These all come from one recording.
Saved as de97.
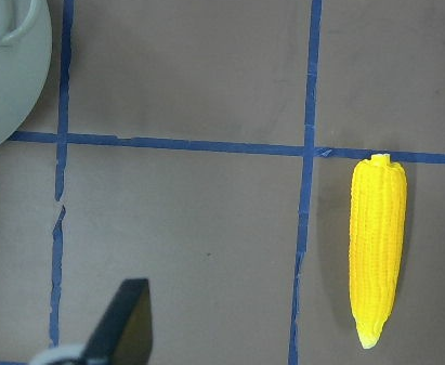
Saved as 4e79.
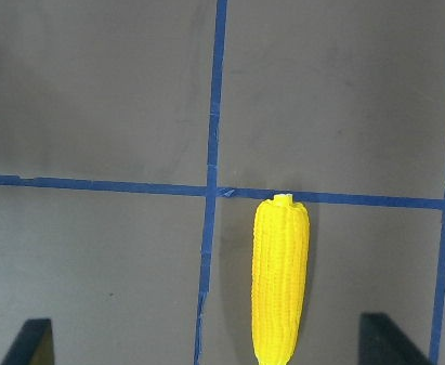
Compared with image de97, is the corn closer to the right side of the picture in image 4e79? no
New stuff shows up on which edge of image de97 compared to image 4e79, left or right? left
